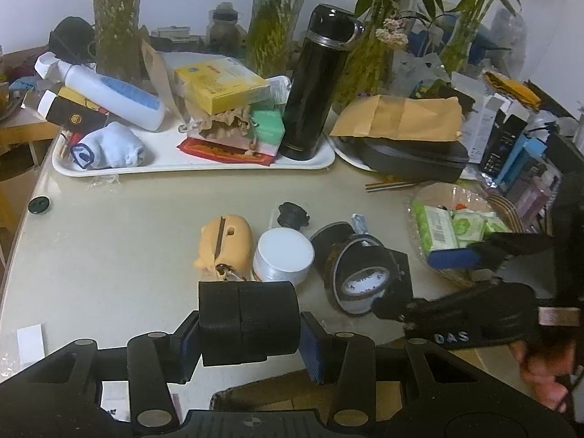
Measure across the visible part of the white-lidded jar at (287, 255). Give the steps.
Real size ≈ 5.3 cm
Opposite edges: (255, 251), (313, 260)
Size in the image = √((313 - 255)² + (260 - 251)²) = 59 px
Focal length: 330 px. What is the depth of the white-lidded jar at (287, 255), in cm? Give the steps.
Depth = focal length × real size / size in the image = 330 × 5.3 / 59 = 29.6 cm
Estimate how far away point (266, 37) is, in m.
0.463
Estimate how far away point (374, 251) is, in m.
0.314
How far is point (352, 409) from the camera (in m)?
0.064
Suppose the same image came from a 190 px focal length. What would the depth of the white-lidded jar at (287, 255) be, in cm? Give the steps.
Depth = focal length × real size / size in the image = 190 × 5.3 / 59 = 17.1 cm
